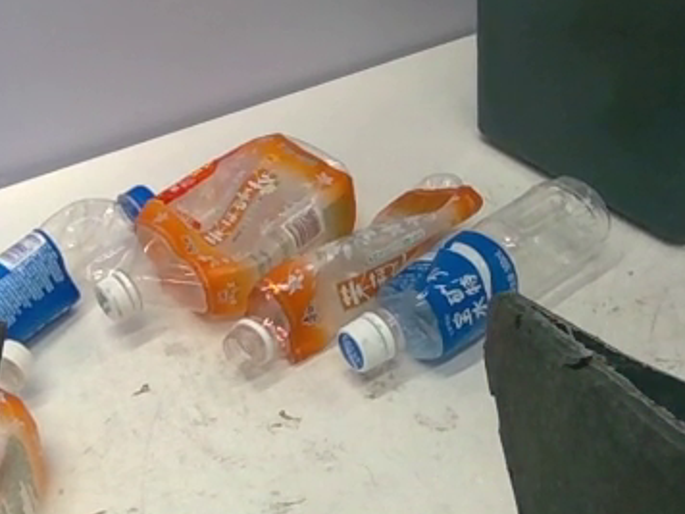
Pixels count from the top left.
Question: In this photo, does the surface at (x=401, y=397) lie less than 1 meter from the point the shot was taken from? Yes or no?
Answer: Yes

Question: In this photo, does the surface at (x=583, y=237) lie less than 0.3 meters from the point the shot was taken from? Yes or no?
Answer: No

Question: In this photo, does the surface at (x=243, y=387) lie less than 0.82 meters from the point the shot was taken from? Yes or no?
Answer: Yes

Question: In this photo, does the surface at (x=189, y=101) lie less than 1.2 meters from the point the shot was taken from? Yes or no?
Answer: Yes

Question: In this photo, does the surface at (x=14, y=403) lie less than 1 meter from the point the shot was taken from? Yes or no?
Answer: Yes

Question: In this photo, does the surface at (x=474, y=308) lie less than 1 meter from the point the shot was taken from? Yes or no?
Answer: Yes

